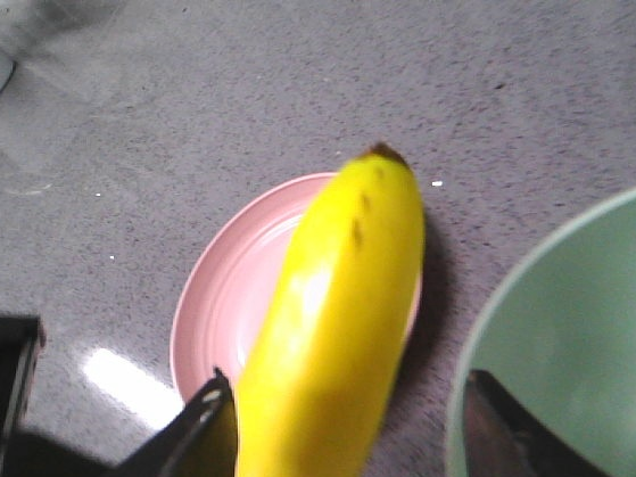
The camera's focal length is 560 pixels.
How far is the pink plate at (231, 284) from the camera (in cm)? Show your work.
Physical size ~ 17.0 cm
Opposite edges: (181, 395), (281, 185)
Size in the image = sqrt((281 - 181)**2 + (395 - 185)**2) = 233 px
Distance from the camera = focal length * physical size / size in the image = 560 * 17.0 / 233 = 40.9 cm
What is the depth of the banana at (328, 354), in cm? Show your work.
Physical size ~ 3.9 cm
Opposite edges: (262, 329), (393, 379)
Size in the image = sqrt((393 - 262)**2 + (379 - 329)**2) = 140 px
Distance from the camera = focal length * physical size / size in the image = 560 * 3.9 / 140 = 15.6 cm
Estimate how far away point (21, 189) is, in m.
0.754
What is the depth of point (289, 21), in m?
0.608
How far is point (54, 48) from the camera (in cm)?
97.7
